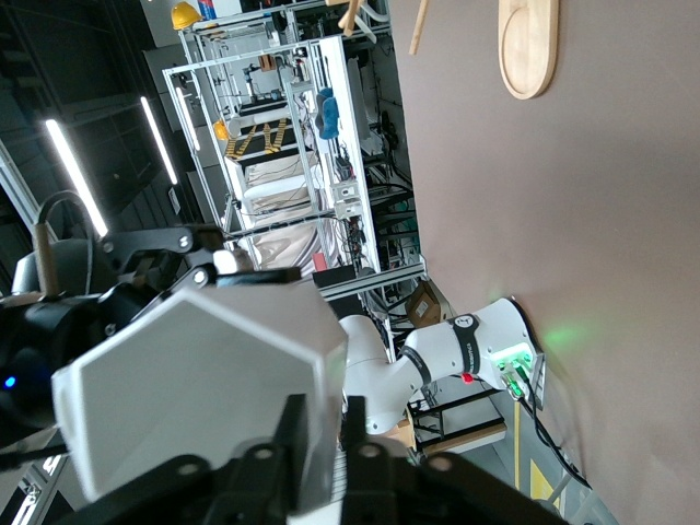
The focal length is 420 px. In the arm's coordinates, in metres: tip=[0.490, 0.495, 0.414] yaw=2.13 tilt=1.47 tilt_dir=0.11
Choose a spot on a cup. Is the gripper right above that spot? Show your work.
Cup: at (196, 372)
Where the gripper would land: (324, 418)
Offset right in the picture ≈ -0.028 m
Offset up in the picture ≈ 0.012 m
Picture right, in the arm's axes = (cos(yaw), sin(yaw)) = (cos(2.13), sin(2.13)) = (-0.531, 0.848)
Picture up, in the arm's axes = (-sin(yaw), cos(yaw)) = (-0.848, -0.531)
Move = offset right * picture right + offset up * picture up = -0.028 * (-0.531, 0.848) + 0.012 * (-0.848, -0.531) = (0.005, -0.030) m
Target = tip + move = (0.490, 0.495) + (0.005, -0.030) = (0.495, 0.465) m
Length of the move = sqrt(0.005^2 + (-0.030)^2) = 0.030 m
Lined up (within 0.02 m)? 0.030 >= 0.02, so no
